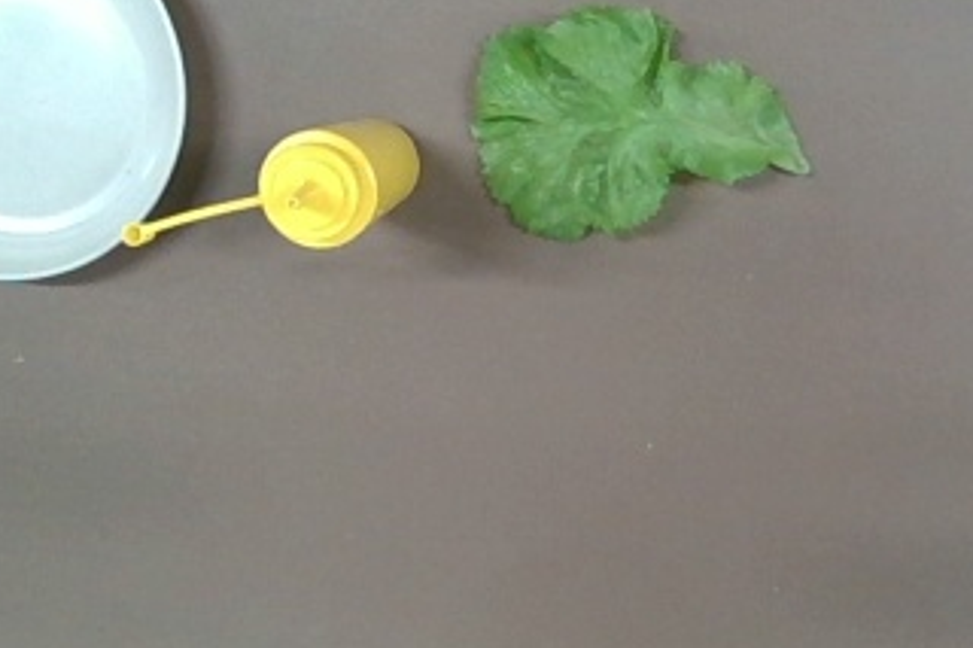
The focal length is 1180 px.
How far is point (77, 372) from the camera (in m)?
0.639
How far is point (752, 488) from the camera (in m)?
0.644
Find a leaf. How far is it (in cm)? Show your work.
Location: (591, 114)
Edges: (481, 159), (747, 70)
Size in the image = √((747 − 481)² + (159 − 70)²) = 280 px
Real size ≈ 14.2 cm
Distance from the camera = focal length × real size / size in the image = 1180 × 14.2 / 280 = 59.8 cm
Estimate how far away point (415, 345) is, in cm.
63.2
